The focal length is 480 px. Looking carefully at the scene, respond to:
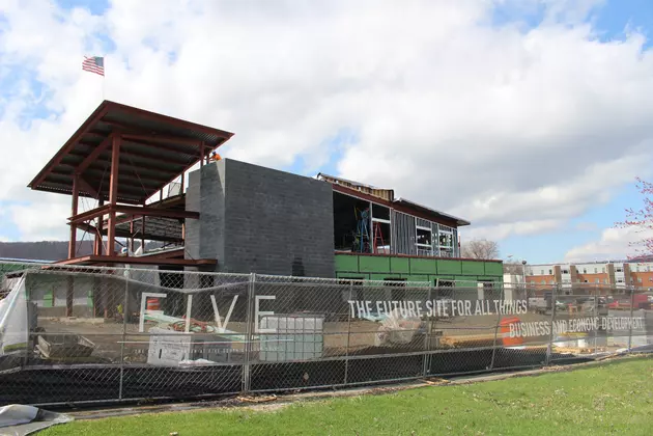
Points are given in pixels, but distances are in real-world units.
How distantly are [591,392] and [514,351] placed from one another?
346 centimetres

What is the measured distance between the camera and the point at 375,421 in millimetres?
6445

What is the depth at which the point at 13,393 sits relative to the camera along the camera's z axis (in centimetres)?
679

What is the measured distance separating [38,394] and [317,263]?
19.6 meters

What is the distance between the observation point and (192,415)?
6.55 m

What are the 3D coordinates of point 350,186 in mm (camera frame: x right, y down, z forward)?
(1829, -2374, 35875)

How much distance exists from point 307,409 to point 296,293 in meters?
4.25

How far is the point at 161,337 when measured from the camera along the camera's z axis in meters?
8.41

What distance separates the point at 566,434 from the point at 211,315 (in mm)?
5773

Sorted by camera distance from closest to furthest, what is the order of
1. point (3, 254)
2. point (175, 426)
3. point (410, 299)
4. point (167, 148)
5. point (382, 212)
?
point (175, 426), point (410, 299), point (167, 148), point (382, 212), point (3, 254)

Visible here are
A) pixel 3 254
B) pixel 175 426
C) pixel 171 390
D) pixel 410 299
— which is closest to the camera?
pixel 175 426

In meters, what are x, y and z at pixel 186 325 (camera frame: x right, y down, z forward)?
(-2.42, 1.85, 8.24)

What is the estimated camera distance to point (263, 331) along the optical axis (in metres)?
8.74

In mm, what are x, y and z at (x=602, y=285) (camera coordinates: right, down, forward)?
(8005, 1968, 13844)

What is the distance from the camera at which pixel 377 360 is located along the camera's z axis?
993cm

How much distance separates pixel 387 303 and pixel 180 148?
18105 millimetres

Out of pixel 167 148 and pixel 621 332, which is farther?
pixel 167 148

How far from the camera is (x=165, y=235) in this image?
35.9 m

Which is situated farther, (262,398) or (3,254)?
(3,254)

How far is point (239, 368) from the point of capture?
8.74 meters

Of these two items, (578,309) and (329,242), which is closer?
(578,309)

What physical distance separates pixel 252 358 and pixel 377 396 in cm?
225

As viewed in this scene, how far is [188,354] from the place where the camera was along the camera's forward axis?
847 cm
